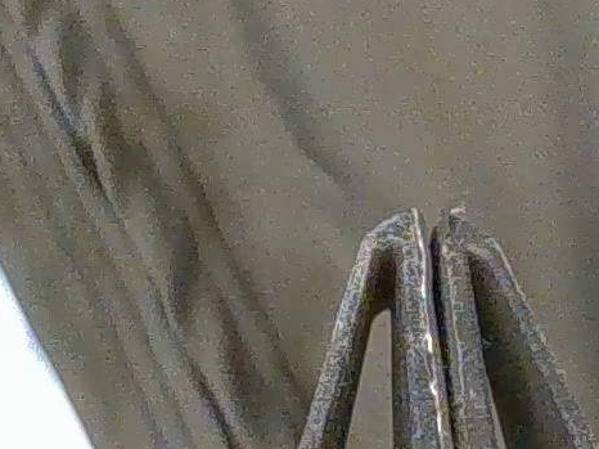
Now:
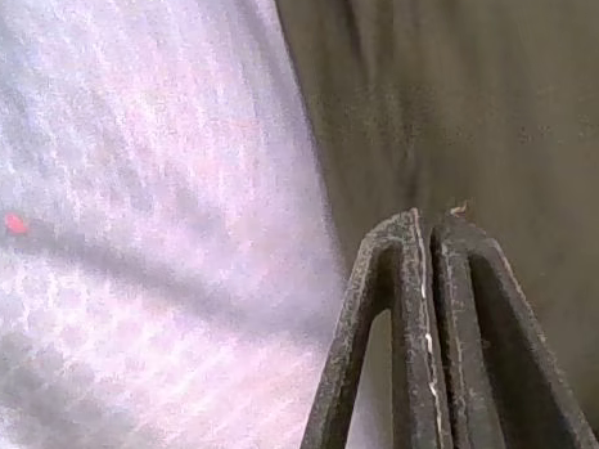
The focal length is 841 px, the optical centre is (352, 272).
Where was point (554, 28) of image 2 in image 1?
out of view
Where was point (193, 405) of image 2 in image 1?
out of view
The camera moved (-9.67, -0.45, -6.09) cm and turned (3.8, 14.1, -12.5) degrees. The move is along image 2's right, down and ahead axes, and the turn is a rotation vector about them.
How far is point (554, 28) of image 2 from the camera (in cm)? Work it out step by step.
Match in image 1: out of view, so can't triangulate
Depth ≈ 21.7 cm
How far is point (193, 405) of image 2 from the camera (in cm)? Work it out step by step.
Match in image 1: out of view, so can't triangulate
Depth ≈ 20.3 cm
